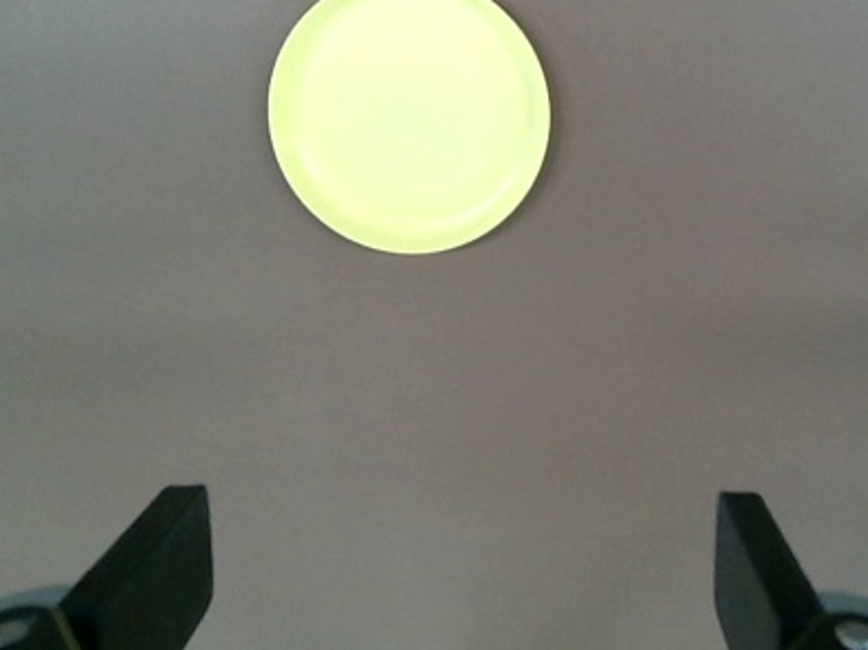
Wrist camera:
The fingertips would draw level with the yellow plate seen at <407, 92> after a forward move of 42.3 centimeters.
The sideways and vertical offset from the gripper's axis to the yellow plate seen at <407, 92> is 6.7 centimeters left and 8.4 centimeters up.
